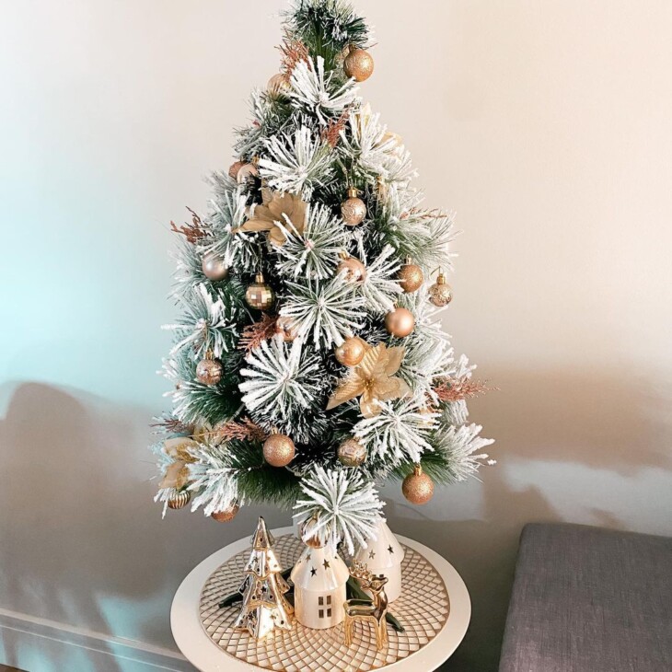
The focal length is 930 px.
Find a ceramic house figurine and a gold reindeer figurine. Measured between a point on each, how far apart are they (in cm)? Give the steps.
Ceramic house figurine: at (319, 587), depth ≈ 134.2 cm
Gold reindeer figurine: at (367, 606), depth ≈ 130.8 cm
Offset across the image ≈ 7.0 cm
Depth offset = 134.2 - 130.8 = 3.4 cm
Straight-line distance = sqrt(offset across the image^2 + depth offset^2) = sqrt(7.0^2 + 3.4^2) = 7.8 cm
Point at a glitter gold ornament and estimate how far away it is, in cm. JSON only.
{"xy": [418, 487], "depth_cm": 129.6}
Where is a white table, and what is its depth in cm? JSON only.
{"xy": [225, 663], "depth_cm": 128.6}
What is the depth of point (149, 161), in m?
1.792
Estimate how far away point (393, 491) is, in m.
1.717
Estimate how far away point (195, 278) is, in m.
1.317
